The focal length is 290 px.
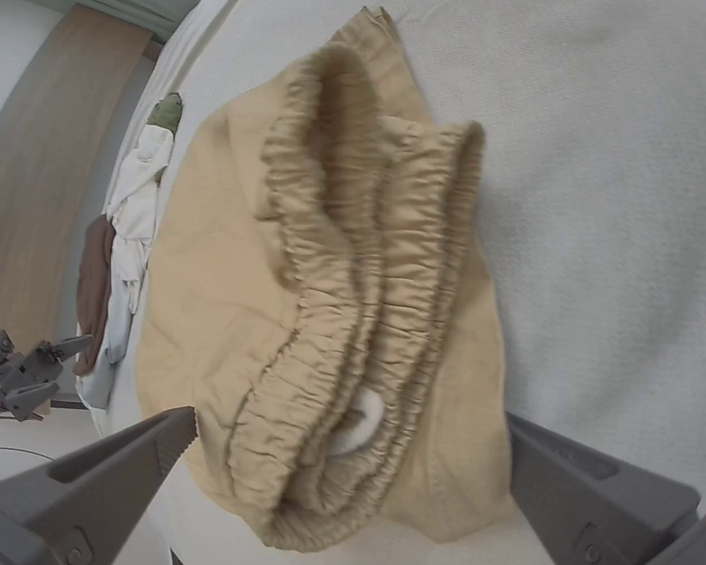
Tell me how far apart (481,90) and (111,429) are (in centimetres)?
64.1

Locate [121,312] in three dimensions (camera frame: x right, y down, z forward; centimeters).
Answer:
(-34.1, 4.9, 36.0)

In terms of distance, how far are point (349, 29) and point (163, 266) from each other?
197mm

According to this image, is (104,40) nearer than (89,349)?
No

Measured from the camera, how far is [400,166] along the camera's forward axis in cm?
8.3

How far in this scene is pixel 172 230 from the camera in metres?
0.20

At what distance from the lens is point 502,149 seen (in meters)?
0.10

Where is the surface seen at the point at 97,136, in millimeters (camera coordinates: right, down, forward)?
(-878, -495, 723)

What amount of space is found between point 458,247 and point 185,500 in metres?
0.30

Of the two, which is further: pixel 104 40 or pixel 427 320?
pixel 104 40

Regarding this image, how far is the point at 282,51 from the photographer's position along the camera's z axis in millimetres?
213

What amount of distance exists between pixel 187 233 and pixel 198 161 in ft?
0.18

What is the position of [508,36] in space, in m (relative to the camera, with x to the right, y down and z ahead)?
(0.071, -0.106, 0.096)

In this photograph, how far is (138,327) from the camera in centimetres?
34.4

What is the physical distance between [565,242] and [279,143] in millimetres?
92

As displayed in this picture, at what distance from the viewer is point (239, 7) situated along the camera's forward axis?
1.140 feet

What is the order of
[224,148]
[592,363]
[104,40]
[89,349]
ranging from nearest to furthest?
1. [592,363]
2. [224,148]
3. [89,349]
4. [104,40]

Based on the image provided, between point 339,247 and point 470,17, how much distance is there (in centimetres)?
13.8

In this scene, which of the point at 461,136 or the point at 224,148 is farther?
the point at 224,148

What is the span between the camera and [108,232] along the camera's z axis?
1.286ft

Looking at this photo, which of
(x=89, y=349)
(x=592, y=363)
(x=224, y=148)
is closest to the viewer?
(x=592, y=363)

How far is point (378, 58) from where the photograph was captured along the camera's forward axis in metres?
0.13

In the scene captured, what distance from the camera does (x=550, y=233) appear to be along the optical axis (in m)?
0.09
